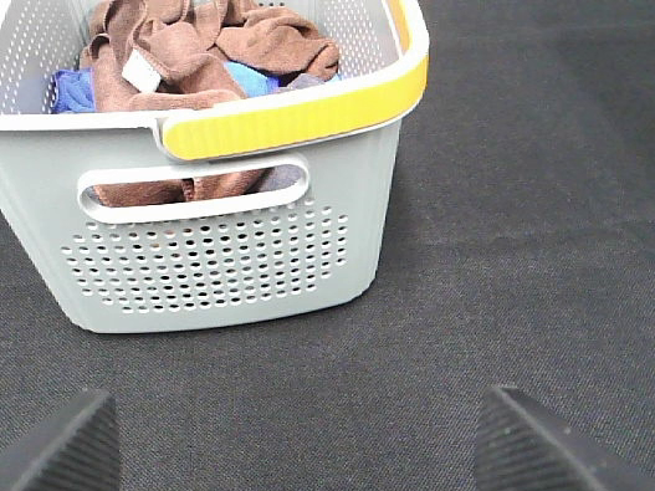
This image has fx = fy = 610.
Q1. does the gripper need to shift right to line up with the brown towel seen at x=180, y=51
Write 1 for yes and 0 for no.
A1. 0

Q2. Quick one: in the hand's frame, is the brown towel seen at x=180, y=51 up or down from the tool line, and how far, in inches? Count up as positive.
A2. +2.4

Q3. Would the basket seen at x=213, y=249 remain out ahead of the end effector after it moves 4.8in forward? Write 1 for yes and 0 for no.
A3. 1

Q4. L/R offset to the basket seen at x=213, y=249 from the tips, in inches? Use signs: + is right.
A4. -1.8

